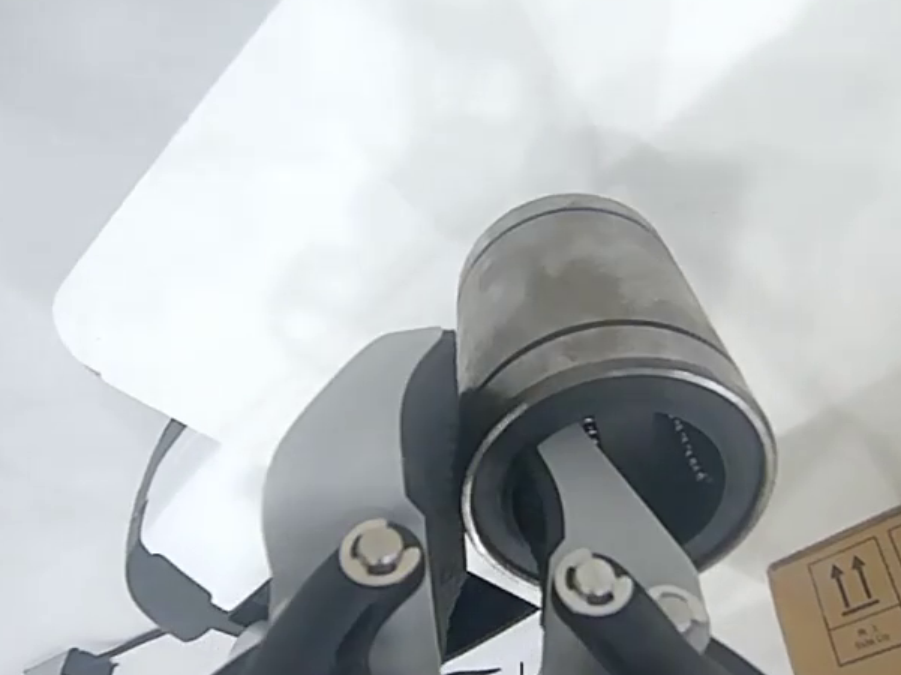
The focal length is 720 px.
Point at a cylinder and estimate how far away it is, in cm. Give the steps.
Pixel: (577, 318)
Edge pixels: (462, 394), (741, 374)
Apparent span = √((741 − 462)² + (394 − 374)²) = 280 px
Physical span ≈ 4.8 cm
Depth = focal length × physical span ÷ apparent span = 720 × 4.8 ÷ 280 = 12.3 cm
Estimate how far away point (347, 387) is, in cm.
11.6
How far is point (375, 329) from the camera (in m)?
0.229
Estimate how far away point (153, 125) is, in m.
0.811
